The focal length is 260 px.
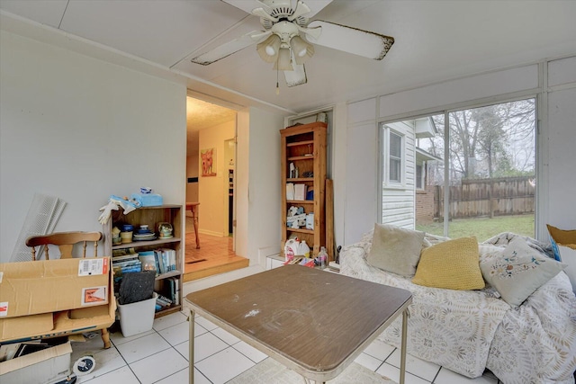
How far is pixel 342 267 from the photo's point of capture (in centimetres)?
274

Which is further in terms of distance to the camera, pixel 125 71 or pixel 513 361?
pixel 125 71

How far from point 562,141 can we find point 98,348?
4403 millimetres

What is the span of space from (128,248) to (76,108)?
4.74 ft

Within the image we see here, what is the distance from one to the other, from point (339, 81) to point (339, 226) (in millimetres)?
1950

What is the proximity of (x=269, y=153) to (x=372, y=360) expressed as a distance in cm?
311

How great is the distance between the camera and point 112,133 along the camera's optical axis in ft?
8.53

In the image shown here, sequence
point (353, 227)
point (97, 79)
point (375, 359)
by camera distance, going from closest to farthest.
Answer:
point (375, 359), point (97, 79), point (353, 227)

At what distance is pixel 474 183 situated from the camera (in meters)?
2.83

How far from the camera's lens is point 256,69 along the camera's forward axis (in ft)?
8.95

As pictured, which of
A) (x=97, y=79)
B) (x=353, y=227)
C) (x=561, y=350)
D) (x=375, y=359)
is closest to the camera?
(x=561, y=350)

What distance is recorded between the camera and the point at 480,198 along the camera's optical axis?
9.18 ft

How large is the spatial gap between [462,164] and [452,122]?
1.59 feet

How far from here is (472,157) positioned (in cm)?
283

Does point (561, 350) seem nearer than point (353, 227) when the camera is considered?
Yes

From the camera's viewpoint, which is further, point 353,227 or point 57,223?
point 353,227

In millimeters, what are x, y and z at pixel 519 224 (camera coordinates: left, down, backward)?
(-2321, 324, -2570)

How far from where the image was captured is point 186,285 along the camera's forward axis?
3102 mm

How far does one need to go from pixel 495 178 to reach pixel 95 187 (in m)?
4.07

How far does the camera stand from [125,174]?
2689 mm

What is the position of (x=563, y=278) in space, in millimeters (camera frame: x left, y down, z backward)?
(-1993, 624, -1854)

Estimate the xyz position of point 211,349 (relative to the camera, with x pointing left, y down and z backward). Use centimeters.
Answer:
(65, 132, -216)

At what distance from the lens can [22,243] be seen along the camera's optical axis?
7.00 ft
